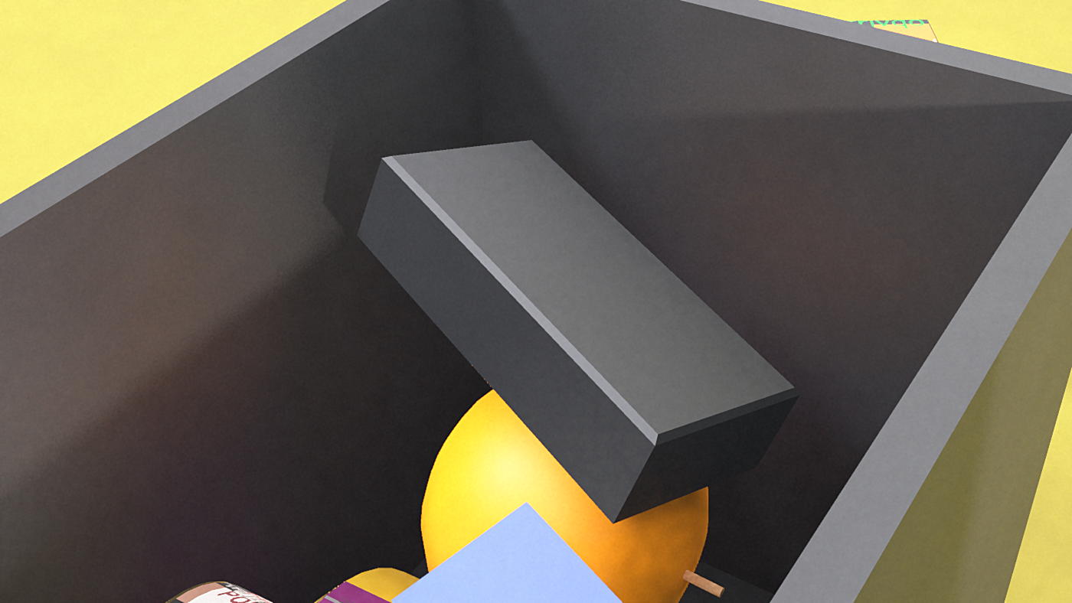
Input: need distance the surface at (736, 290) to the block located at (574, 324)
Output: About 121 millimeters.
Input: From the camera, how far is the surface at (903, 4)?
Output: About 852 millimeters.
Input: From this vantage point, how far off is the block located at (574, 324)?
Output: About 298 millimeters.
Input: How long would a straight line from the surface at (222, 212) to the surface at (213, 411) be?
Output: About 57 millimeters.
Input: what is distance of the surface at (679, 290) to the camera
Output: About 325 millimeters.
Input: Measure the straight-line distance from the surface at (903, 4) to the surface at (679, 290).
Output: About 594 millimeters.
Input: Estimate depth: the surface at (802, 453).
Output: About 428 millimeters.
